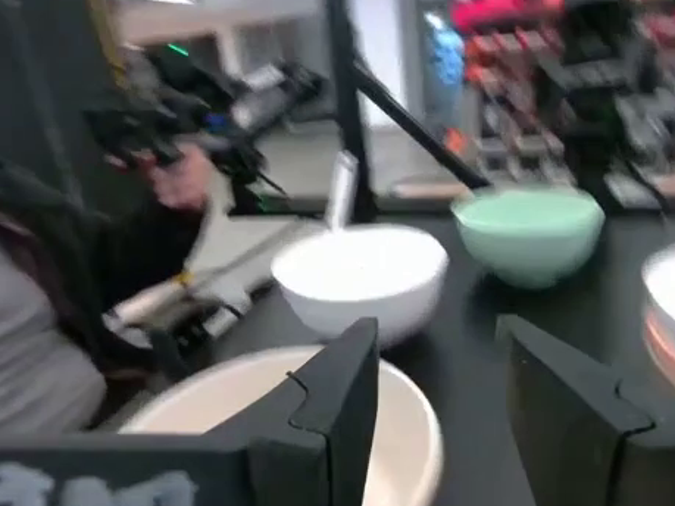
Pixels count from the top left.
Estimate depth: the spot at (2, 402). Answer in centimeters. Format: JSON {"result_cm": 67.4}
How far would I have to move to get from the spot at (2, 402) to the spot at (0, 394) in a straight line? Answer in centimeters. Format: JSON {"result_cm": 1.0}
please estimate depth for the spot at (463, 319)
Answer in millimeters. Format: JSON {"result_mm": 451}
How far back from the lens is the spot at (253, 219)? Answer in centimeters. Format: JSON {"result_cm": 91.8}
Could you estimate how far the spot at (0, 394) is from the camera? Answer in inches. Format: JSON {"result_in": 26.5}
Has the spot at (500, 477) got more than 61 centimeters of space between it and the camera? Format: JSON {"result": false}
